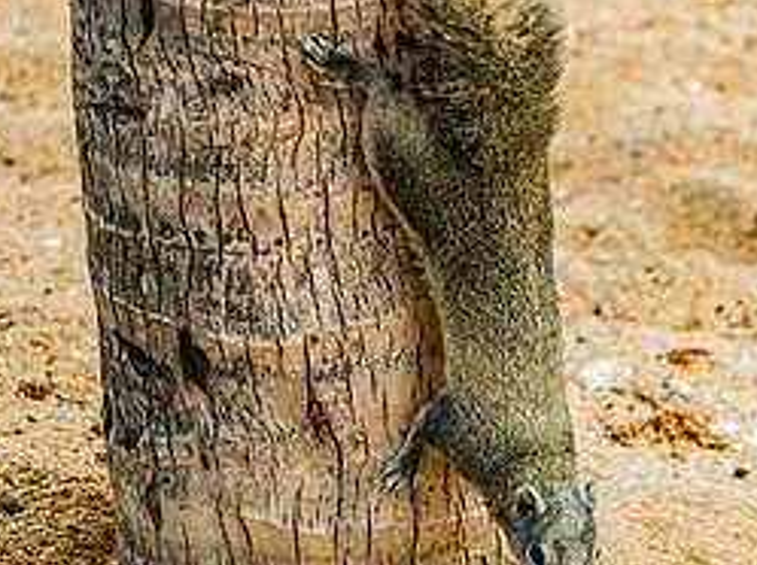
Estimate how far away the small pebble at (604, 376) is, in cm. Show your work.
Edges: (576, 375), (634, 375)
Real span ≈ 20.8 cm
Span in pixels = 634 − 576 = 58 px
Focal length ≈ 1270 px
Depth = focal length × real span ÷ span in pixels = 1270 × 20.8 ÷ 58 = 455.4 cm
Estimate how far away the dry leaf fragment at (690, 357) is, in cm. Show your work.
Edges: (666, 359), (710, 351)
Real span ≈ 16.2 cm
Span in pixels = √((710 − 666)² + (359 − 351)²) = 45 px
Depth = focal length × real span ÷ span in pixels = 1270 × 16.2 ÷ 45 = 457.2 cm
